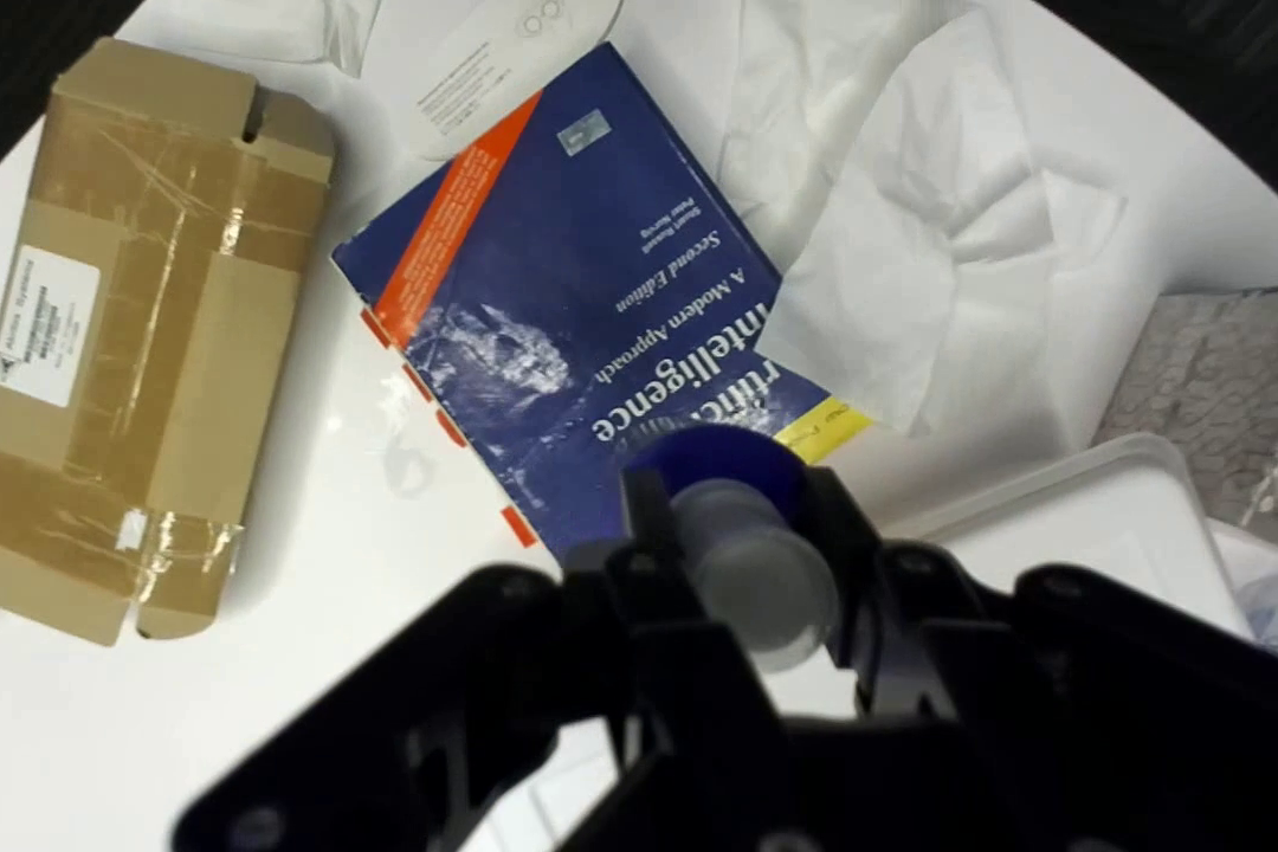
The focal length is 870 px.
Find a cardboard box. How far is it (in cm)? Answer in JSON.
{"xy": [185, 157], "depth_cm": 43.5}
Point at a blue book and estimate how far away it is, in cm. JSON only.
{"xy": [563, 276], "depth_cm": 45.3}
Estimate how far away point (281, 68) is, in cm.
48.8
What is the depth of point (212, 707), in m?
0.528
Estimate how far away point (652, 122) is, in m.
0.444
